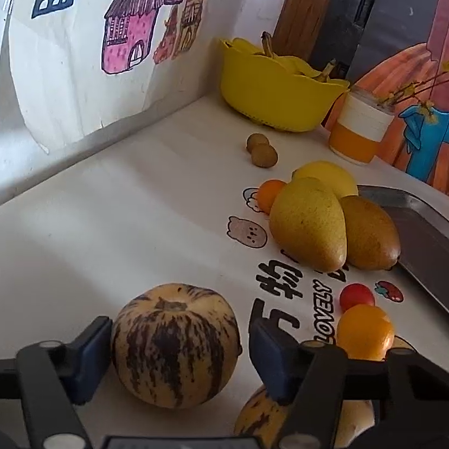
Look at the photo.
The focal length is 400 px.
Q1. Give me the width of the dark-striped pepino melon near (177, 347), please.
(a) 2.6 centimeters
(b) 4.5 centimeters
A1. b

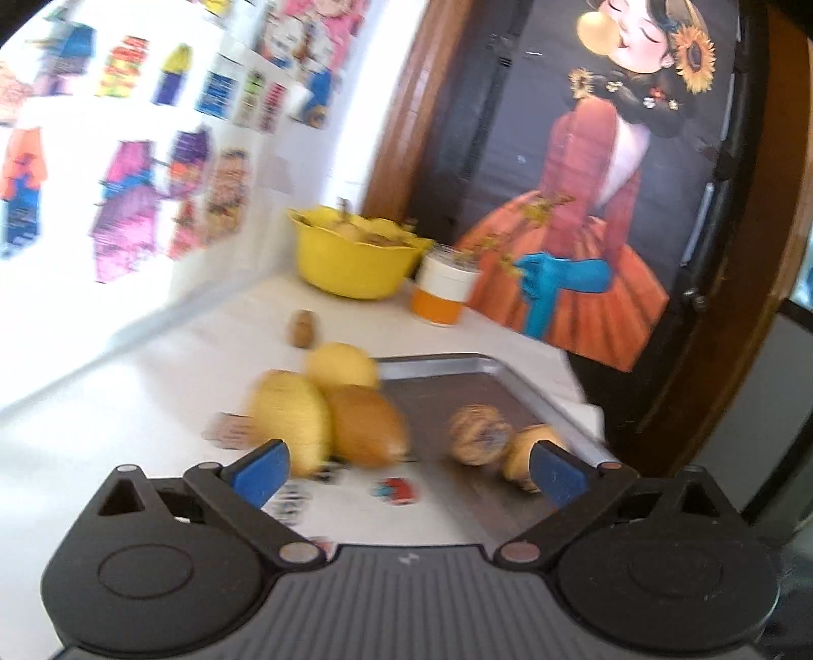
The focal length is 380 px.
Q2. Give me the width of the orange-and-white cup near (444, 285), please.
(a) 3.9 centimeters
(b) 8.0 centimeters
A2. b

